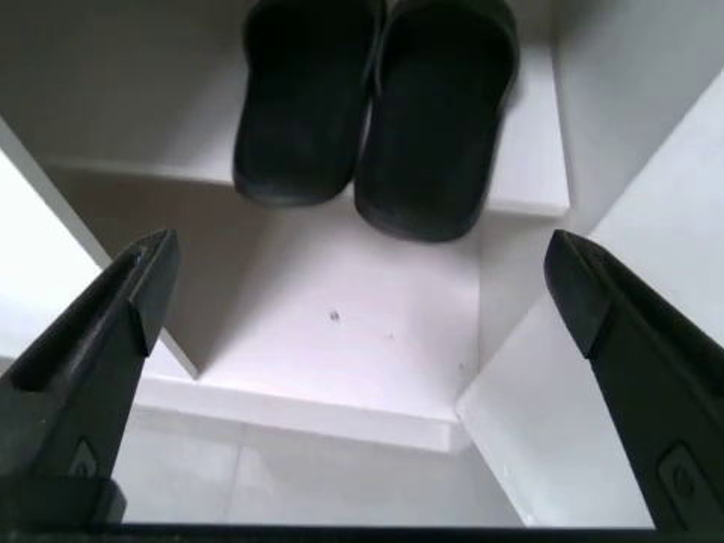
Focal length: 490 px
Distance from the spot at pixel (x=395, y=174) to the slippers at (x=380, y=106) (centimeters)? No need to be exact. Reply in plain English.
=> Close to 4 cm.
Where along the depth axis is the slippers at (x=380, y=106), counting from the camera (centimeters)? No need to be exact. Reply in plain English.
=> The depth is 25 cm.
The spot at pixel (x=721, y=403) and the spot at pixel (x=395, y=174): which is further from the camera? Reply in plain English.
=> It would be the spot at pixel (x=395, y=174).
